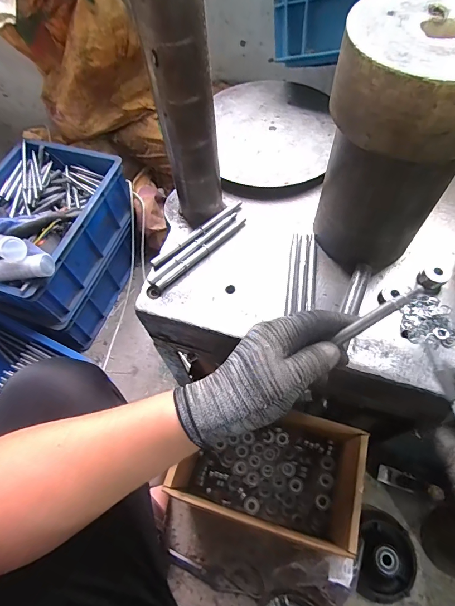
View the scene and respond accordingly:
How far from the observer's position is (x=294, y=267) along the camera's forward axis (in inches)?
18.34

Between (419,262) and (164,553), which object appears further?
(164,553)

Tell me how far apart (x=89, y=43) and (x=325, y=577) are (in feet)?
3.913

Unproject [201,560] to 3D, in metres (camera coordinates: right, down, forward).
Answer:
(-0.053, 0.515, 0.700)

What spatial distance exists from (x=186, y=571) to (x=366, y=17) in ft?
2.897

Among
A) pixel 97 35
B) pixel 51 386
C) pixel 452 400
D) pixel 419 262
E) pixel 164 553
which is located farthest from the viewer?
pixel 97 35

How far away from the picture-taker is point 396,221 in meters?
0.387

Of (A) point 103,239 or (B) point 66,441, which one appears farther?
(A) point 103,239

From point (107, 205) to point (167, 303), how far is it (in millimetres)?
495

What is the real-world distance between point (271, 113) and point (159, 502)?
29.97 inches

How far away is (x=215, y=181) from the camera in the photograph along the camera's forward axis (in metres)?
0.478

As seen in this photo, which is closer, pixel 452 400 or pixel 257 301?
pixel 452 400

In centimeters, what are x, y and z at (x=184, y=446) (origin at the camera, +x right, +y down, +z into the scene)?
(-3.7, 12.5, 30.2)

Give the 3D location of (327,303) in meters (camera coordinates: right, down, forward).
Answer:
(0.127, 0.001, 0.446)

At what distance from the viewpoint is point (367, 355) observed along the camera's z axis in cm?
41.5

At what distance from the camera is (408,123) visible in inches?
10.83

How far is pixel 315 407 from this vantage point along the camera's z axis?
2.566 ft

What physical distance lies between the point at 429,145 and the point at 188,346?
1.242 feet

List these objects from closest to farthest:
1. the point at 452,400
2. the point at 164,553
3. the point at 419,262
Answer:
the point at 452,400 → the point at 419,262 → the point at 164,553

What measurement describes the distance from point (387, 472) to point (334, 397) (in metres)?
0.175

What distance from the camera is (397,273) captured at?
465 mm

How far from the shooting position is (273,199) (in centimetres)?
54.3

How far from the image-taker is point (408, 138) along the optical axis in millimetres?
285
